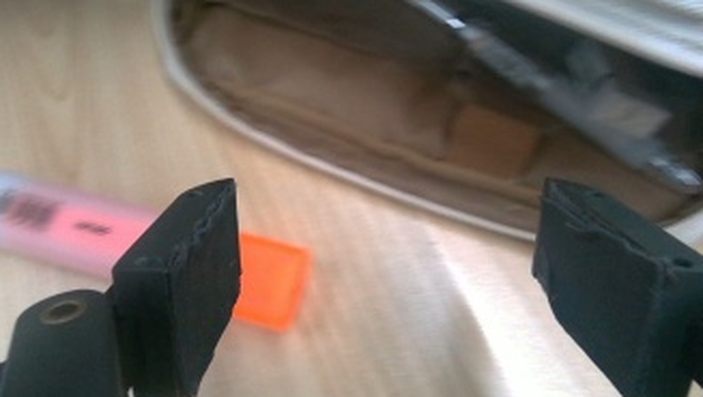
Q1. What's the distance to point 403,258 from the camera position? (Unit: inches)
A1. 5.9 in.

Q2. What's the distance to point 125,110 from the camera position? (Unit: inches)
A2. 7.1 in.

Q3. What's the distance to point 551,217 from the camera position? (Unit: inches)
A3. 3.6 in.

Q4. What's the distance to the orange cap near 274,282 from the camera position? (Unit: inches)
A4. 5.3 in.

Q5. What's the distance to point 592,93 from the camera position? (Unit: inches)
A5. 5.7 in.

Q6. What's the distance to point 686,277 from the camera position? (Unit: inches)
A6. 2.6 in.

